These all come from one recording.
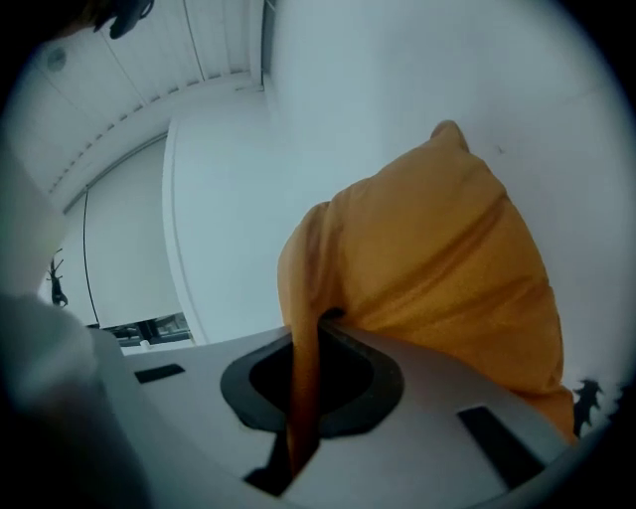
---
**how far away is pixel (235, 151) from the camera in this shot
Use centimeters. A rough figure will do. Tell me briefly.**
94 centimetres, roughly.

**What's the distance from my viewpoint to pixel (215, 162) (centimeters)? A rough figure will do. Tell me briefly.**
Close to 90 centimetres.

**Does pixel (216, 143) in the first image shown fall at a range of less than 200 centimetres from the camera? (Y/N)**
Y

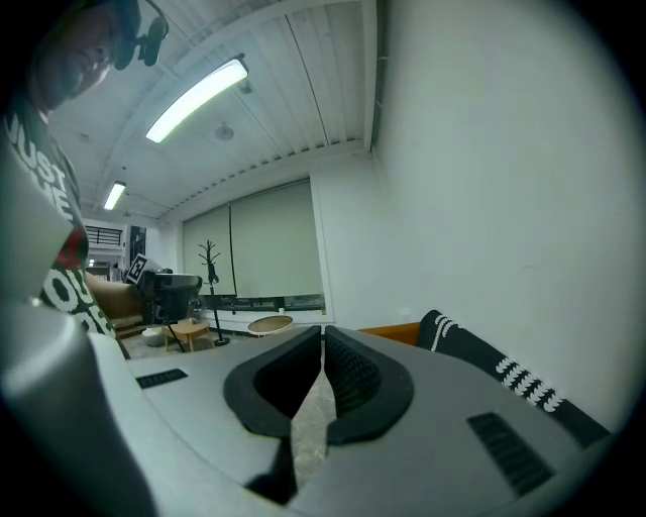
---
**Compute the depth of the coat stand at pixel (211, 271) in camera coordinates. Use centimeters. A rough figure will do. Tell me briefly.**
Maybe 208 centimetres.

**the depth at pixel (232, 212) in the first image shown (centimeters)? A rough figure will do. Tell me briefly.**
Maybe 93 centimetres.

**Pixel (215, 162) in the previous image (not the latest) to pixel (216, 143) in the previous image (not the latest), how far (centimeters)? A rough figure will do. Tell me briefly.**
Around 19 centimetres, point to point.

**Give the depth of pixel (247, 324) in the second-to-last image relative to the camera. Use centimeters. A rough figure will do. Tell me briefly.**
The depth is 92 centimetres.

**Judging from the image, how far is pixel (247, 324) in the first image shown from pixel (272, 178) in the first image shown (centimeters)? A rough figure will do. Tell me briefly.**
approx 105 centimetres

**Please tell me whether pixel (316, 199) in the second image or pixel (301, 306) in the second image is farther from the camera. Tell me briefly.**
Pixel (301, 306) in the second image is deeper.

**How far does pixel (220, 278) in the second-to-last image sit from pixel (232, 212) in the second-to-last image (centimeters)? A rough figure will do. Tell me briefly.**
~46 centimetres

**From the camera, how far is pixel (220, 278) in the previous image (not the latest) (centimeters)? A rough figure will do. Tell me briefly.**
Close to 89 centimetres.

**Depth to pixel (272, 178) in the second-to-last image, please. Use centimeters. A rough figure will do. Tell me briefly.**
Around 101 centimetres.

